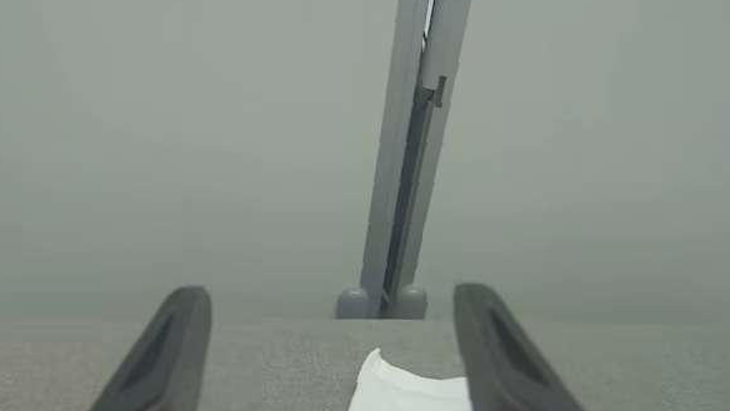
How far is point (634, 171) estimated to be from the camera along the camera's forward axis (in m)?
0.77

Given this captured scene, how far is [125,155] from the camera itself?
667 millimetres

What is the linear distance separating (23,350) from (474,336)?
1.278 ft

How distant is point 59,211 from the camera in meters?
0.68

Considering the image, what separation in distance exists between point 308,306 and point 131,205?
248 mm

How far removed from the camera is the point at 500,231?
0.78 meters

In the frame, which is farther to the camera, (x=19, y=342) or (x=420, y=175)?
(x=420, y=175)

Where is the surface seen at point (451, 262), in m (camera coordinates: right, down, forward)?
(0.112, 0.075, 0.794)

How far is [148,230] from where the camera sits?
2.311ft

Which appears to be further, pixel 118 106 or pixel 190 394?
pixel 118 106

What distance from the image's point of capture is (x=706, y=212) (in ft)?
2.63

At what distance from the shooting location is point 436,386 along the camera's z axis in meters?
0.38

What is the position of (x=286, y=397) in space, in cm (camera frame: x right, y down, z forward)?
(-4.8, 11.7, 36.3)

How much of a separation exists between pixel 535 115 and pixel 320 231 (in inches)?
11.21

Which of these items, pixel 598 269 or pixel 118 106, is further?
pixel 598 269

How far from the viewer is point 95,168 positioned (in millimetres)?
668

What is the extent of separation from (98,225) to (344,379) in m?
0.43

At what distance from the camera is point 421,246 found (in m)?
0.78

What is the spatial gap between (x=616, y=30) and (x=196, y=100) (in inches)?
18.25

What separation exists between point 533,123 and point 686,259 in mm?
306

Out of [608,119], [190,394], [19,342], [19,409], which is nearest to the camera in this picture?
[190,394]

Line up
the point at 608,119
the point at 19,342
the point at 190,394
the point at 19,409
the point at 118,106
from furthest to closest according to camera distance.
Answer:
the point at 608,119 → the point at 118,106 → the point at 19,342 → the point at 19,409 → the point at 190,394

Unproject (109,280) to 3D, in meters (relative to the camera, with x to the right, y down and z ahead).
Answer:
(-0.310, 0.090, 0.723)
